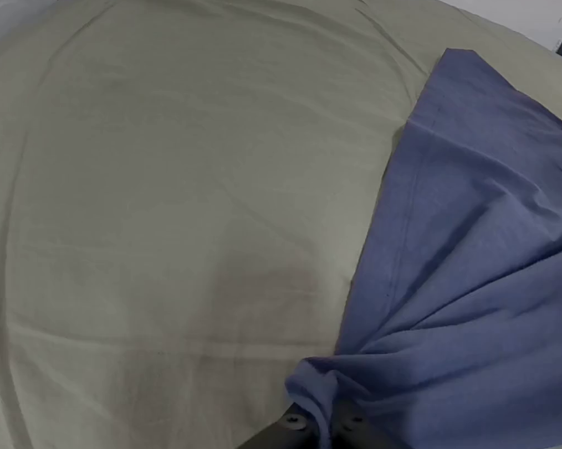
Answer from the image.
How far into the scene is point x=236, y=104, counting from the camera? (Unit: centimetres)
Somewhere near 23.2 centimetres.
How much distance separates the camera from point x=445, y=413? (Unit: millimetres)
About 118 millimetres from the camera.
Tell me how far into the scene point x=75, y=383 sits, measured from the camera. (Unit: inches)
Looks like 4.6 inches.
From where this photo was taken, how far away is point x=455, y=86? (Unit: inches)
That's 10.8 inches.
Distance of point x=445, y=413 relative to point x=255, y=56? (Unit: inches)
Approximately 12.8 inches.
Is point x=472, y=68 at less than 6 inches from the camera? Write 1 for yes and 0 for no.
0
